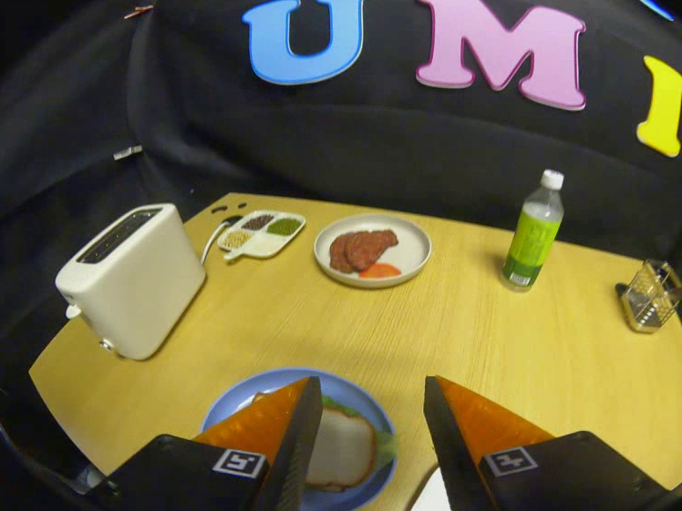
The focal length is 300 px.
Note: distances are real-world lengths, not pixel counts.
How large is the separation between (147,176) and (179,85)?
40.8cm

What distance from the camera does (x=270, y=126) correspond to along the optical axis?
686 millimetres

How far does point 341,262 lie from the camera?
1.601 feet

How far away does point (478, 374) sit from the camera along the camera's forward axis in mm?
301

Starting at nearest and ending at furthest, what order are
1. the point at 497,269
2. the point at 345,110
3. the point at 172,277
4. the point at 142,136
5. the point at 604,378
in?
the point at 604,378 < the point at 172,277 < the point at 497,269 < the point at 345,110 < the point at 142,136

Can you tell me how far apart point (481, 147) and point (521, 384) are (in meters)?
0.511

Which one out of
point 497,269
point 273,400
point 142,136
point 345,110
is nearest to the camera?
point 273,400

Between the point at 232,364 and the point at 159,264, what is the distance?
0.610 ft

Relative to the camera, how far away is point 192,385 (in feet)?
1.025

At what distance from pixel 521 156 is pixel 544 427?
0.562 meters

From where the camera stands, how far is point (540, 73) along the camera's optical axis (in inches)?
14.51

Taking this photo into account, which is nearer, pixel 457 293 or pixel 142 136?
pixel 457 293

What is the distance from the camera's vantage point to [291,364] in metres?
0.341

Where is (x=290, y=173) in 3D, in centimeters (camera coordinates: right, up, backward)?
(-13.9, 25.0, -76.5)

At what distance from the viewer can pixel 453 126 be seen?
524mm

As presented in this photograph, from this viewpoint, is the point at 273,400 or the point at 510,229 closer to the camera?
the point at 273,400

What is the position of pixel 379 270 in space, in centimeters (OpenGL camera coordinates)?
(6.1, -2.6, -47.1)

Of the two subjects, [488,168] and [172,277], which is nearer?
[172,277]

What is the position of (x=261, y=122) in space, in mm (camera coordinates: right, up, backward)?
(-215, 393, -686)

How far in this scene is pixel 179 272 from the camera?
410 mm

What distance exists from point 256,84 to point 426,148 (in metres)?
0.459

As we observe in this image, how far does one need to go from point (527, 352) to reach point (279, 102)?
762 mm

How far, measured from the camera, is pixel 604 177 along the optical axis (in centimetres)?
43.8
